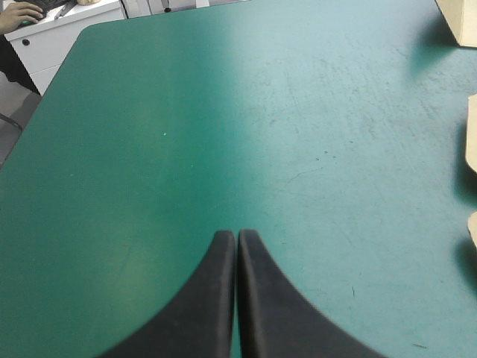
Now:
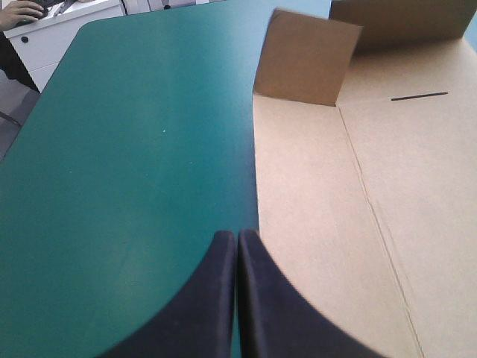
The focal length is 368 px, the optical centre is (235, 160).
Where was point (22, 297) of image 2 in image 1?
[23, 299]
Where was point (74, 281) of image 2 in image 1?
[74, 282]
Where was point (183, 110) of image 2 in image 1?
[184, 112]
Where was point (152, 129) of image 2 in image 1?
[153, 131]
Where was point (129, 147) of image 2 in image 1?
[130, 149]
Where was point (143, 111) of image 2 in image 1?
[144, 114]
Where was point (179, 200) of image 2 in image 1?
[180, 202]
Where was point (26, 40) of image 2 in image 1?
[27, 43]
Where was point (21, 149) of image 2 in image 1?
[22, 151]
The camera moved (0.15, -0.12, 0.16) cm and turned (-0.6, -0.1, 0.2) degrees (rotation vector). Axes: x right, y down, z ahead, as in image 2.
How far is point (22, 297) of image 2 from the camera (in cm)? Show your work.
In image 1: (23, 299)
Lens distortion: small
Corrected for the turn = (23, 299) rotated by (0.6, 0.1, -0.2) degrees = (25, 295)
Parallax in x = 25 − 22 = 3 px, too small to triangulate
Depth ≈ 29.7 cm
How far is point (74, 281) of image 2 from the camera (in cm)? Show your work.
In image 1: (74, 282)
Lens distortion: small
Corrected for the turn = (74, 282) rotated by (0.6, 0.1, -0.2) degrees = (76, 278)
Parallax in y = 278 − 281 = -3 px, too small to triangulate
Depth ≈ 30.2 cm
